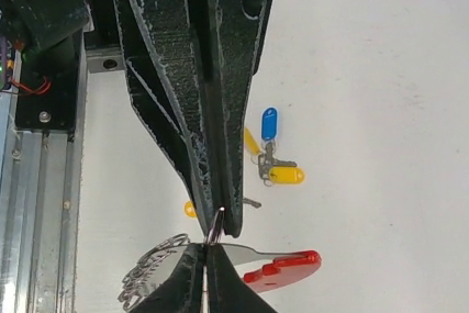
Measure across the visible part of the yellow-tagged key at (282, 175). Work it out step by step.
Actual size ≈ 4.7 cm
Edges: (269, 175), (304, 175)
Size in the image = 304 - 269 = 35 px
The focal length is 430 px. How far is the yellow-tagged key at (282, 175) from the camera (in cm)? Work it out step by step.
Distance = focal length · actual size / size in the image = 430 · 4.7 / 35 = 57.7 cm
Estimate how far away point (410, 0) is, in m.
0.692
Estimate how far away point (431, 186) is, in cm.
58.9
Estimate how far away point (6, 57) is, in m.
0.546
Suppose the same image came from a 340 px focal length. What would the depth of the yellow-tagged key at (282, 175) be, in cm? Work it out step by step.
Distance = focal length · actual size / size in the image = 340 · 4.7 / 35 = 45.7 cm
